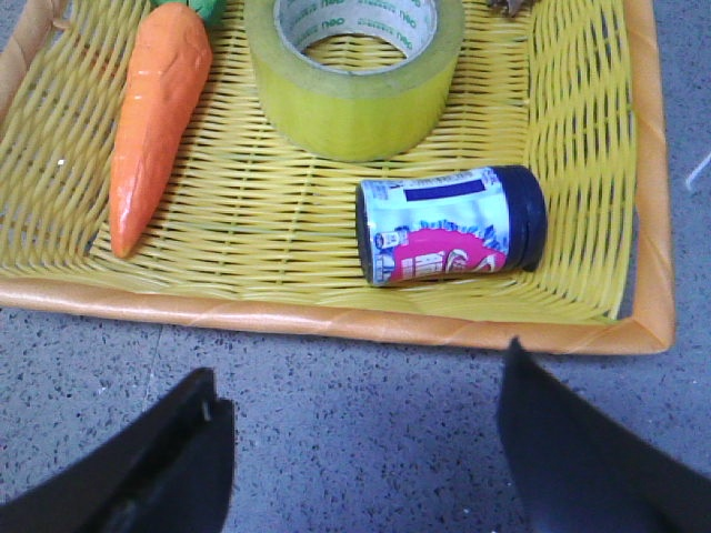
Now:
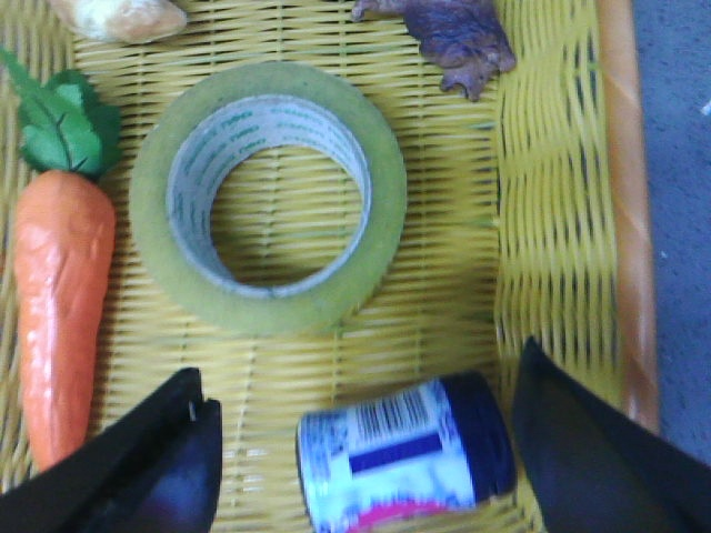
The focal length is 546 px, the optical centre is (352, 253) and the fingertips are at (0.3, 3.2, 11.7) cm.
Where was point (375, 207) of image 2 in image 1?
[440, 30]
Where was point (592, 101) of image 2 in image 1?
out of view
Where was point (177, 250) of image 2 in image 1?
[278, 38]
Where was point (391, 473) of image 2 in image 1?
[440, 201]
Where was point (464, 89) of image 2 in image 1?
[506, 4]
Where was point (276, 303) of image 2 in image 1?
[354, 78]
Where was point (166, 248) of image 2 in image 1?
[269, 35]
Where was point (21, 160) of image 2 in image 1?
[147, 2]
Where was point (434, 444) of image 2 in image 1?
[479, 187]
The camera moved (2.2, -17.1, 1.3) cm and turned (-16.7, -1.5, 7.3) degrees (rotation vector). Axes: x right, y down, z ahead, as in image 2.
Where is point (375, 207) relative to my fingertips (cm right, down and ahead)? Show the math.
Same point in image 1: (440, 30)
Lens distortion: small
Corrected for the turn = (440, 30) rotated by (16.7, 1.5, -7.3) degrees = (427, -202)
Disparity in y = -202 - 207 = -409 px
Pixels from centre = -202 - 253 = -455 px
Depth = (focal length * move down - pixels from centre * move ahead) / disparity = (546 * (-17.1) - (-455) * 1.3) / (-409) = (-9336.6 - (-591.5)) / (-409) = -8745.1 / (-409) = 21.4 cm
Right of the camera = (x - centre x) * depth / focal length = (375 - 352) * 21.4 / 546 = 0.9 cm
Down from the camera = (y - centre y) * depth / focal length = (207 - 253) * 21.4 / 546 = -1.8 cm
From the fingertips = (right, down, depth) - fingertips = (0.9, -1.8, 21.4) - (0.3, 3.2, 11.7) = (0.6, -5.0, 9.7) cm
Would closing now pinch that exact spot? no
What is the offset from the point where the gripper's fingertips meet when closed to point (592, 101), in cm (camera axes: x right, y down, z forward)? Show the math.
Same point in image 1: out of view, so can't triangulate
Estimated depth: about 21.0 cm
Right of the camera = (x - centre x) * depth / focal length = (592 - 352) * 21.0 / 546 = 9.2 cm
Down from the camera = (y - centre y) * depth / focal length = (101 - 253) * 21.0 / 546 = -5.8 cm
From the fingertips = (right, down, depth) - fingertips = (9.2, -5.8, 21.0) - (0.3, 3.2, 11.7) = (8.9, -9.0, 9.3) cm
Would closing now pinch that exact spot? no
